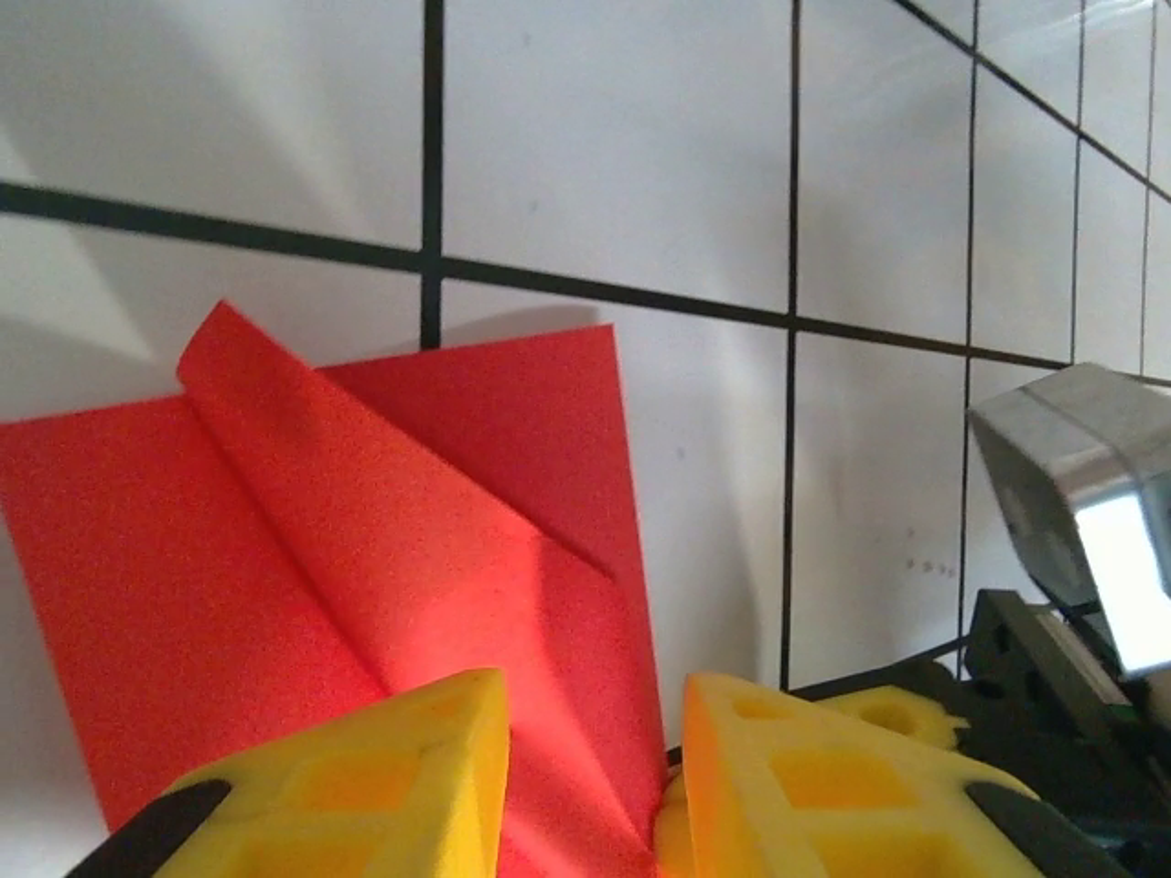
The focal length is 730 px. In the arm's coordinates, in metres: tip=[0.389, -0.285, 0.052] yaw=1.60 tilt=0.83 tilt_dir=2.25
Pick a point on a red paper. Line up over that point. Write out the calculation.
Red paper: pixel (311, 567)
Where the gripper would land: (449, 646)
Offset right in the image ≈ -0.023 m
Offset up in the image ≈ 0.016 m
Image right, in the arm's axes = (cos(yaw), sin(yaw)) = (cos(1.60), sin(1.60)) = (-0.029, 1.000)
Image up, in the arm's axes = (-sin(yaw), cos(yaw)) = (-1.000, -0.029)
Move = offset right · image right + offset up · image up = -0.023 · (-0.029, 1.000) + 0.016 · (-1.000, -0.029) = (-0.015, -0.023) m
Target = tip + move = (0.389, -0.285) + (-0.015, -0.023) = (0.374, -0.308) m
Distance to move = √((-0.015)² + (-0.023)²) = 0.027 m
Already lined up (within 0.02 m)? 0.027 ≥ 0.02, so no
